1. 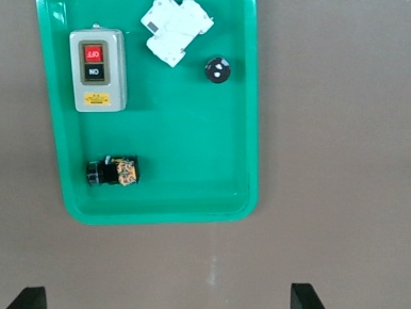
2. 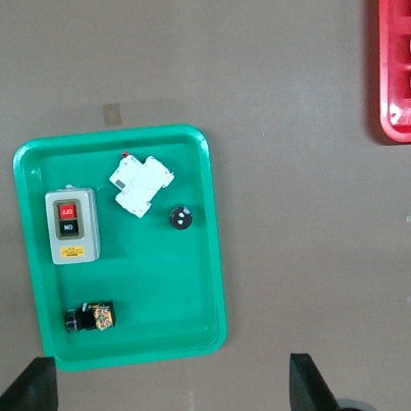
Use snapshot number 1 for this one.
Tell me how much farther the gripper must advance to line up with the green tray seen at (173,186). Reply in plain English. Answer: The forward distance from the fingertips along the tool axis to the green tray seen at (173,186) is 16.4 in.
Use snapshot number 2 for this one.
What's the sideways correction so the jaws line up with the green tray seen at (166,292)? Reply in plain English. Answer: Compared with the fingertips, the green tray seen at (166,292) sits off to the side by 1.6 in to the left.
